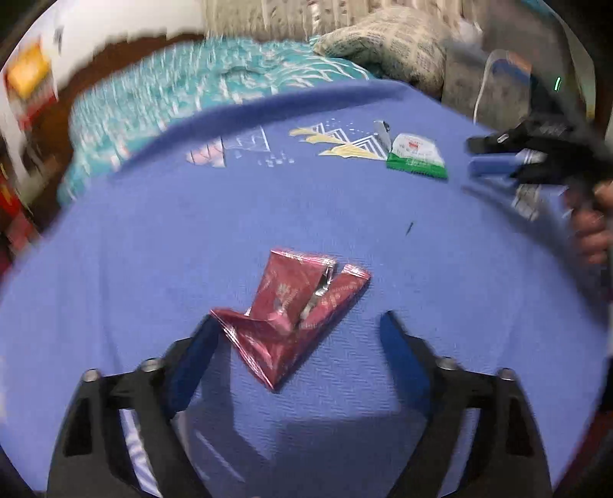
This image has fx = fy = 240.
Prompt: Which has more distance from the camera: the spot at pixel (504,264) or the spot at pixel (259,349)? Format: JSON
Response: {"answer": "spot at pixel (504,264)"}

Prompt: please estimate depth for the spot at pixel (177,327)
Give it in cm. Round it. Format: JSON
Response: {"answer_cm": 13}

Prompt: How much is the distance from the spot at pixel (177,327) to the spot at pixel (412,213), in cm? Round it. Format: JSON
Response: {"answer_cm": 19}

